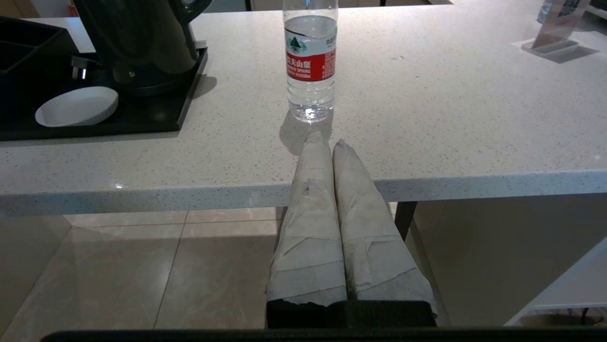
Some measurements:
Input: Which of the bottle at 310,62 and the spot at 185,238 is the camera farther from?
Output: That's the spot at 185,238.
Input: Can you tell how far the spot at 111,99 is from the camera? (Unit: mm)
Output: 418 millimetres or so.
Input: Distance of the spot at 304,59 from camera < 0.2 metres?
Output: No.
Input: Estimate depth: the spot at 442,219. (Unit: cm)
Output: About 108.4 centimetres from the camera.
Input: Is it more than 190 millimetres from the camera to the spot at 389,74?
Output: Yes.
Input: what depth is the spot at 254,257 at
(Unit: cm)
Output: The depth is 125.0 centimetres.
